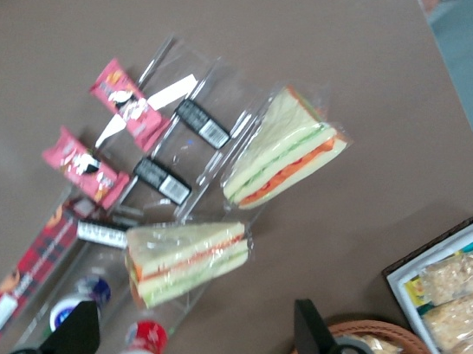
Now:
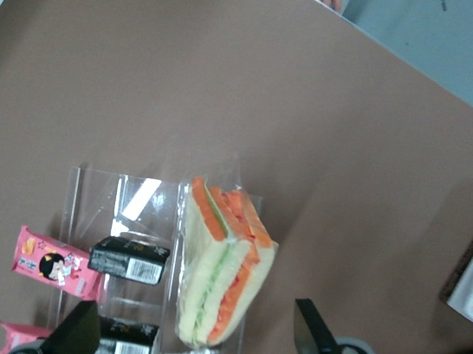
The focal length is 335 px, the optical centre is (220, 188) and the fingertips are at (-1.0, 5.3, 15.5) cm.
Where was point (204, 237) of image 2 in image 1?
[302, 118]
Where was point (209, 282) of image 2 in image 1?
[286, 150]
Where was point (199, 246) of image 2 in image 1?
[294, 123]
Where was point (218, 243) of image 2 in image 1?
[316, 123]
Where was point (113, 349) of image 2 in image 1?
[163, 179]
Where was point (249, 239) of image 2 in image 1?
[336, 129]
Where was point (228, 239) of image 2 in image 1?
[323, 123]
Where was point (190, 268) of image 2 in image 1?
[275, 136]
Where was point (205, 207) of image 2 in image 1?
[302, 102]
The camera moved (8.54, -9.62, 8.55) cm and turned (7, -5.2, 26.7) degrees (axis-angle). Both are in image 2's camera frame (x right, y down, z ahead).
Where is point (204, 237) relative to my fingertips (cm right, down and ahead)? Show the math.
Same point in image 1: (302, 118)
Lens distortion: small
Without the rotation = (302, 118) rotated by (-7, 5.2, -26.7) degrees = (300, 121)
Disparity in y = 121 - 237 = -116 px
Pixels from centre = 121 - 188 = -67 px
Depth = (focal length * move down - pixels from centre * move ahead) / disparity = (335 * (-9.62) - (-67) * 8.55) / (-116) = (-3222.7 - (-572.85)) / (-116) = -2649.85 / (-116) = 22.8 cm
Right of the camera = (x - centre x) * depth / focal length = (204 - 220) * 22.8 / 335 = -1.1 cm
Down from the camera = (y - centre y) * depth / focal length = (237 - 188) * 22.8 / 335 = 3.3 cm
Offset = (right, down, depth) - fingertips = (-1.1, 3.3, 22.8) - (-1.0, 5.3, 15.5) = (-0.1, -2.0, 7.3) cm
Between the fingers? no
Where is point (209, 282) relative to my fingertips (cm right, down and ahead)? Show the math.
Same point in image 1: (286, 150)
Lens distortion: small
Without the rotation = (286, 150) rotated by (-7, 5.2, -26.7) degrees = (301, 157)
Disparity in y = 157 - 282 = -125 px
Pixels from centre = 157 - 188 = -31 px
Depth = (focal length * move down - pixels from centre * move ahead) / disparity = (335 * (-9.62) - (-31) * 8.55) / (-125) = (-3222.7 - (-265.05)) / (-125) = -2957.65 / (-125) = 23.7 cm
Right of the camera = (x - centre x) * depth / focal length = (209 - 220) * 23.7 / 335 = -0.8 cm
Down from the camera = (y - centre y) * depth / focal length = (282 - 188) * 23.7 / 335 = 6.7 cm
Offset = (right, down, depth) - fingertips = (-0.8, 6.7, 23.7) - (-1.0, 5.3, 15.5) = (0.2, 1.4, 8.2) cm
Between the fingers? no
